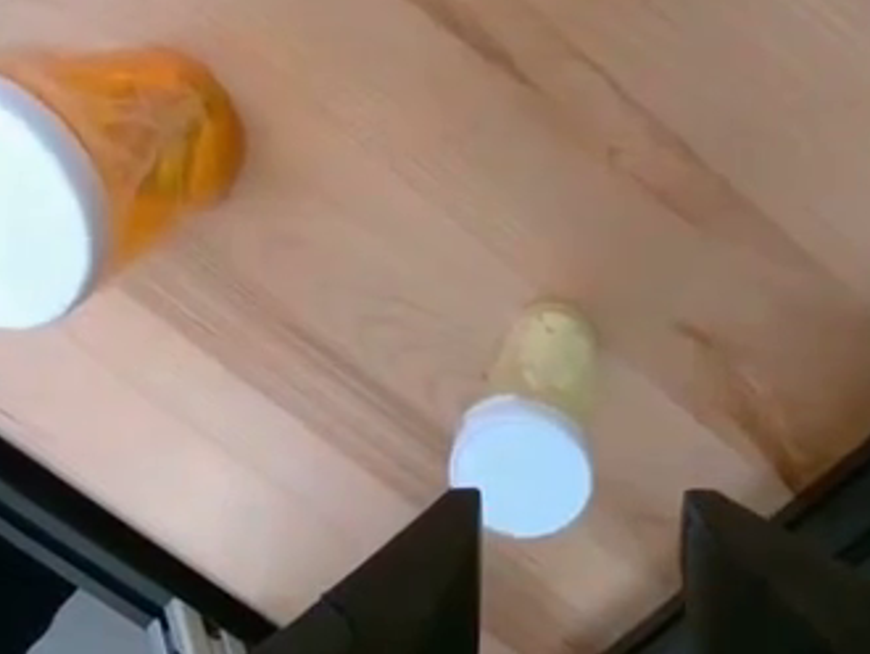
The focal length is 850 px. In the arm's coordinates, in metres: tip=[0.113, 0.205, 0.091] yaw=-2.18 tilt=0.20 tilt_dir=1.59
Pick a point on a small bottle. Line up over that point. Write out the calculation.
Small bottle: at (523, 452)
Spot straight below the gripper: (630, 261)
Gap right in the picture ≈ -0.015 m
Gap up in the picture ≈ -0.014 m
Picture right, in the arm's axes = (cos(yaw), sin(yaw)) = (cos(-2.18), sin(-2.18)) = (-0.572, -0.820)
Picture up, in the arm's axes = (-sin(yaw), cos(yaw)) = (0.820, -0.572)
Move = gap right × picture right + gap up × picture up = -0.015 × (-0.572, -0.820) + (-0.014) × (0.820, -0.572) = (-0.003, 0.020) m
New position = tip + move = (0.113, 0.205) + (-0.003, 0.020) = (0.110, 0.225) m
Length of the move = √((-0.003)² + 0.020²) = 0.02022 m
Lined up already (within 0.02 m)? 0.02022 ≥ 0.02, so no
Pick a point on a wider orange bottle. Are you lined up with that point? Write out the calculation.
Wider orange bottle: at (30, 159)
Spot straight below the gripper: (630, 261)
Gap right in the picture ≈ -0.093 m
Gap up in the picture ≈ 0.035 m
Picture right, in the arm's axes = (cos(yaw), sin(yaw)) = (cos(-2.18), sin(-2.18)) = (-0.572, -0.820)
Picture up, in the arm's axes = (-sin(yaw), cos(yaw)) = (0.820, -0.572)
Move = gap right × picture right + gap up × picture up = -0.093 × (-0.572, -0.820) + 0.035 × (0.820, -0.572) = (0.082, 0.056) m
New position = tip + move = (0.113, 0.205) + (0.082, 0.056) = (0.195, 0.261) m
Length of the move = √(0.082² + 0.056²) = 0.099 m
Lined up (within 0.02 m)? 0.099 ≥ 0.02, so no
